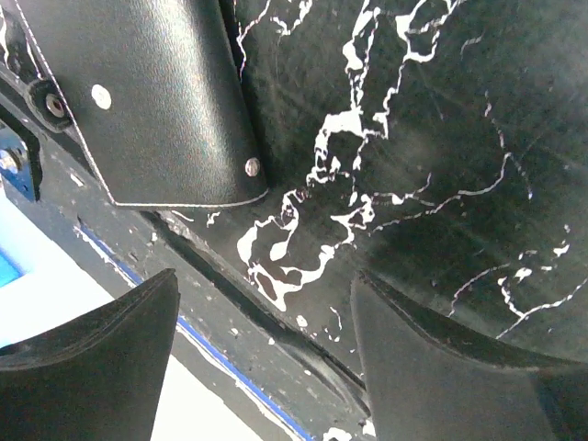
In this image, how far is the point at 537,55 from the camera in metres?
0.10

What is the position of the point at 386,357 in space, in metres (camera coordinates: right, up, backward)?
(0.024, -0.036, -0.106)

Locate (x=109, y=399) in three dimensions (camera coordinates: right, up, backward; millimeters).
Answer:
(-39, -38, -82)

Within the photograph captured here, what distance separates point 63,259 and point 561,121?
372 mm

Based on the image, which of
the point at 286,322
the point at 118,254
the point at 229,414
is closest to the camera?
the point at 286,322

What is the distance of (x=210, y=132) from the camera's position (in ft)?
0.48

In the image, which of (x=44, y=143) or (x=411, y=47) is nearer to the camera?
(x=411, y=47)

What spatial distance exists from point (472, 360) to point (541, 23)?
78 millimetres

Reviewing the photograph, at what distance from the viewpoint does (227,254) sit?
20.7cm

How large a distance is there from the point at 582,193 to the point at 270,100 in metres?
0.10

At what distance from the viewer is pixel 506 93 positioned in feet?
0.34

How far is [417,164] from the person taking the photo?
0.419 feet

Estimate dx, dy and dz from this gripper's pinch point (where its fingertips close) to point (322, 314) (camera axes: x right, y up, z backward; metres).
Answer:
(0.025, -0.024, -0.042)

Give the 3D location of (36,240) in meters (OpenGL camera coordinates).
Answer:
(-0.248, -0.019, -0.365)

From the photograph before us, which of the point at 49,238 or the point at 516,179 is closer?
the point at 516,179

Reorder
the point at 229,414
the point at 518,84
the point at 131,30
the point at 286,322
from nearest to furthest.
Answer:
the point at 518,84, the point at 131,30, the point at 286,322, the point at 229,414

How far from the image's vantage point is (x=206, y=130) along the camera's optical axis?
14.5cm

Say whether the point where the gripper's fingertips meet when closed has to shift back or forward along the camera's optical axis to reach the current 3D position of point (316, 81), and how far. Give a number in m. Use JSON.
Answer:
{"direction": "back", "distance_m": 0.018}

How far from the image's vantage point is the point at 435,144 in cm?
12.2

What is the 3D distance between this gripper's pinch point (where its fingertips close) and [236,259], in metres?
0.06

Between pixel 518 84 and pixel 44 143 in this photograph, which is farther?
pixel 44 143

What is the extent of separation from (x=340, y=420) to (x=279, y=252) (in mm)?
123

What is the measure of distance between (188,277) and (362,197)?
147mm

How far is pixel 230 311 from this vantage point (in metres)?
0.24

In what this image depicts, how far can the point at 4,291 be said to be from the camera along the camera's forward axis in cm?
40.3

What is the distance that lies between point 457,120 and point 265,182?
0.247ft

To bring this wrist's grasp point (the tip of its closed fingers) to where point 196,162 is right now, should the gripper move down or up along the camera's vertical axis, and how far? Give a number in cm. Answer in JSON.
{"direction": "up", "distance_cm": 4.3}
